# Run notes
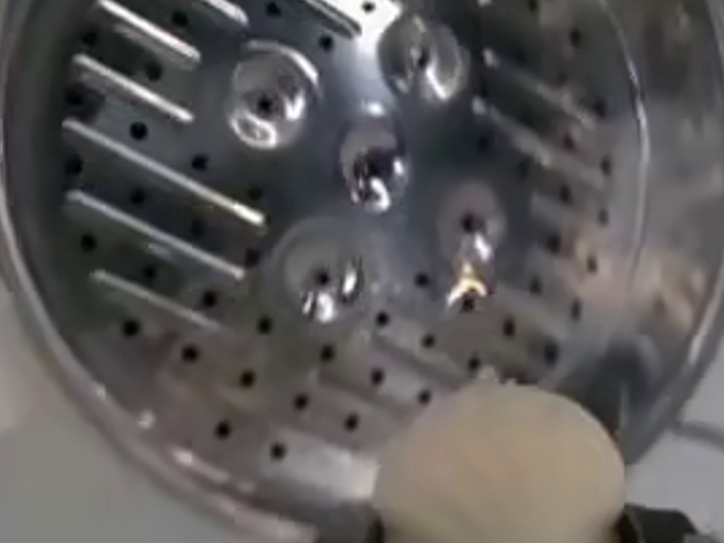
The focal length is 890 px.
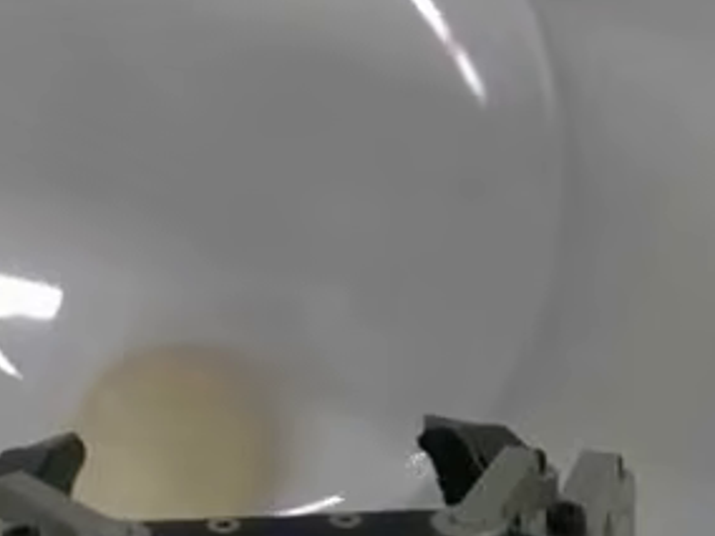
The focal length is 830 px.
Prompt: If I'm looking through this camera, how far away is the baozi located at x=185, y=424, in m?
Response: 0.316

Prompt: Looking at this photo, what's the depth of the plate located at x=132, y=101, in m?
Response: 0.309

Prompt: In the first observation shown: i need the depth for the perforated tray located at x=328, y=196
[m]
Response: 0.375

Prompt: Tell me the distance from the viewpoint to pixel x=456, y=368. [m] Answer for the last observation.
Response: 0.346

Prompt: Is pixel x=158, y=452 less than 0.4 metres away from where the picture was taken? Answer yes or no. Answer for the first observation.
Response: Yes.

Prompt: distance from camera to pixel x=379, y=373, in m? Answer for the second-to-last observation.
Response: 0.387

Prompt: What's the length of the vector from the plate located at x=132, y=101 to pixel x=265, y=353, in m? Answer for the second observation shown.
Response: 0.111

